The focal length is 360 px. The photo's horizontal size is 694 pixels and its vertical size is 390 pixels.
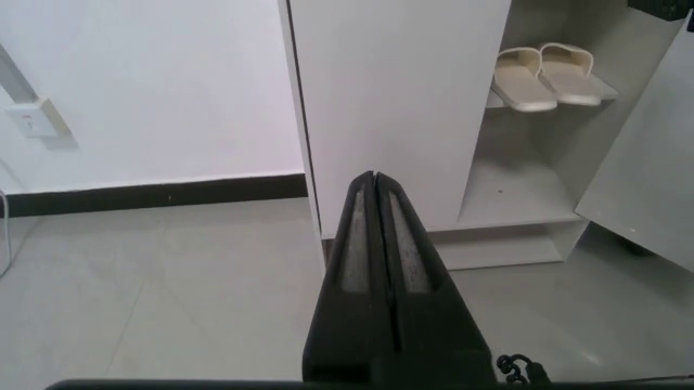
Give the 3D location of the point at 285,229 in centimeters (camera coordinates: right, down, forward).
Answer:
(-13.9, 6.8, 82.7)

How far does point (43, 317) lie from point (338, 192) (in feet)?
2.121

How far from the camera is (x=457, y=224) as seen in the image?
2.077 ft

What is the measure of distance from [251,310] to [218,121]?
398 mm

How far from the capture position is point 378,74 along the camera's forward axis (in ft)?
1.420

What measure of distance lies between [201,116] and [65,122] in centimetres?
28.2

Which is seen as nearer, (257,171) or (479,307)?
(479,307)

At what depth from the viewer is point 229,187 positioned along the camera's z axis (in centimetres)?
86.6

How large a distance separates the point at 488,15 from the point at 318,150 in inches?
10.38

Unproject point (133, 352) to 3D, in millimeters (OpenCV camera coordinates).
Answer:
(-381, 275, 634)

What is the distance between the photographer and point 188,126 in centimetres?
75.8

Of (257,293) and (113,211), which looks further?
(113,211)

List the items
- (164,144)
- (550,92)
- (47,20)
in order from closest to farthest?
(550,92) < (47,20) < (164,144)

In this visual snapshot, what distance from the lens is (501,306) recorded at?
0.674 meters

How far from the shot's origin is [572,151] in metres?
0.635

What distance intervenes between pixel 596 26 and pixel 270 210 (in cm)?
72.9

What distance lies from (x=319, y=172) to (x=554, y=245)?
529 mm

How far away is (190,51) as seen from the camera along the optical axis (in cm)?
66.0

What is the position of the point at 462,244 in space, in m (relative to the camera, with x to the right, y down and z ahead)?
(0.248, 0.094, 0.749)

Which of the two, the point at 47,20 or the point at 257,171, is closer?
the point at 47,20

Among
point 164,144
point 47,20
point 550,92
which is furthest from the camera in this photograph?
point 164,144

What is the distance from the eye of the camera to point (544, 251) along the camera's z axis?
0.730 meters

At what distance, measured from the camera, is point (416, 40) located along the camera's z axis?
410mm
